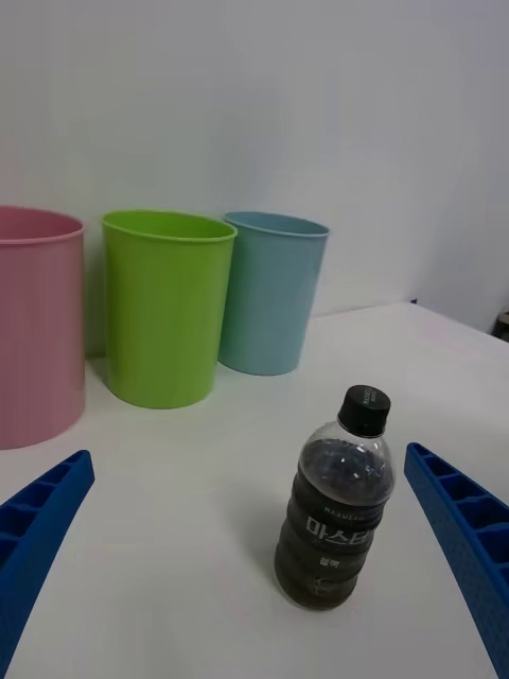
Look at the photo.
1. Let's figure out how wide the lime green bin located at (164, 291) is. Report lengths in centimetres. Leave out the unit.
14.2
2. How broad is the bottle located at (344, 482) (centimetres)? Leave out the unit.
6.4
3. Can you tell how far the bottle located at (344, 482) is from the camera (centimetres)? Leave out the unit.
27.3
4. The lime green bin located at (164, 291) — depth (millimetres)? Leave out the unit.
464
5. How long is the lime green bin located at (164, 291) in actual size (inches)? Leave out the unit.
10.4
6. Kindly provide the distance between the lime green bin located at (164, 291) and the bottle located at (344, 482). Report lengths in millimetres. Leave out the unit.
289
